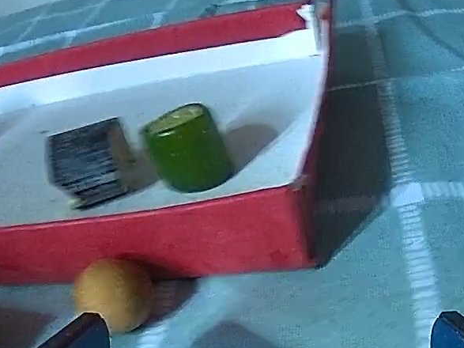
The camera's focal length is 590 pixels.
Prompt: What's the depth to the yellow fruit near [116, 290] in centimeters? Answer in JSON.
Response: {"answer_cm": 18.4}

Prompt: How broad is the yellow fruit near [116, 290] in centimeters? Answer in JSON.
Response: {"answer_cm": 2.6}

